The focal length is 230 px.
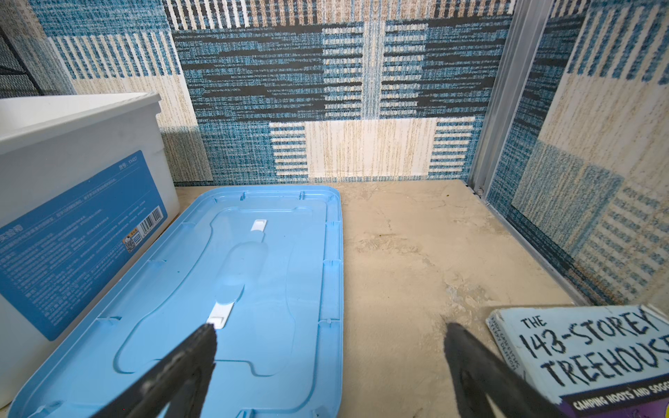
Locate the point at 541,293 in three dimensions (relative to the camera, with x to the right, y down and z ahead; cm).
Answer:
(22.6, 8.7, 25.2)

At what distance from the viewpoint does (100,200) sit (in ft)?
0.822

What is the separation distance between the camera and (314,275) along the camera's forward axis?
0.895 feet

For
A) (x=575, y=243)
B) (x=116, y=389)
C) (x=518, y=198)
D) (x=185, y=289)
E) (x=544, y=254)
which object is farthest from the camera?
(x=518, y=198)

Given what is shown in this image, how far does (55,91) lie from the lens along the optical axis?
44.0cm

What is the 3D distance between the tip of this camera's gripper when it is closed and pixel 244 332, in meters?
0.160

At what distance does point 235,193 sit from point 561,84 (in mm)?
514

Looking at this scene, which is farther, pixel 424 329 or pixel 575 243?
pixel 575 243

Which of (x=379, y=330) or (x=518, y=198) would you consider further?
(x=518, y=198)

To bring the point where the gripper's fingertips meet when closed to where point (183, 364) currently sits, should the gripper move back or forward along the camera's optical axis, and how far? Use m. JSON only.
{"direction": "back", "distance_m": 0.020}

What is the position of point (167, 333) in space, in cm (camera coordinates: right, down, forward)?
(-15.4, 11.2, 22.2)

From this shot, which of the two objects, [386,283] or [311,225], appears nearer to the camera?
[386,283]

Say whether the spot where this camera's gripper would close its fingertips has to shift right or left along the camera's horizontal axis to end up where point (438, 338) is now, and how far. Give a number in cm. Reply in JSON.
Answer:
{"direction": "right", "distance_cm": 10.0}

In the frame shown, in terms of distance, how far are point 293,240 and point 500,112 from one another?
41.5cm

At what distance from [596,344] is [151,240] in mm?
480

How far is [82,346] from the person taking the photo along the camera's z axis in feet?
0.705

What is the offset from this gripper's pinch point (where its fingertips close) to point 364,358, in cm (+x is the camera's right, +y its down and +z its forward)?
(3.0, 7.3, 11.0)

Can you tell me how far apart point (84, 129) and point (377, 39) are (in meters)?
0.402

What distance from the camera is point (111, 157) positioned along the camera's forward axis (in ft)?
0.858

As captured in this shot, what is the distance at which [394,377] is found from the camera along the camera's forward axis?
19.3 centimetres

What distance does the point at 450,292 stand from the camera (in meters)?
0.256

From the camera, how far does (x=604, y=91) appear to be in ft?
0.882

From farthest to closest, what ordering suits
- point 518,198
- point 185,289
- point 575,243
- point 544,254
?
point 518,198, point 544,254, point 575,243, point 185,289

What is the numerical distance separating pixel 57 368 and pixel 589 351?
1.412ft

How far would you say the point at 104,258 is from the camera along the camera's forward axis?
0.255 m

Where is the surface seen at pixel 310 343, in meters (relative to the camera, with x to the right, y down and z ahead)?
(-0.018, 0.115, 0.210)

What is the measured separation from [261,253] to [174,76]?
0.357 meters
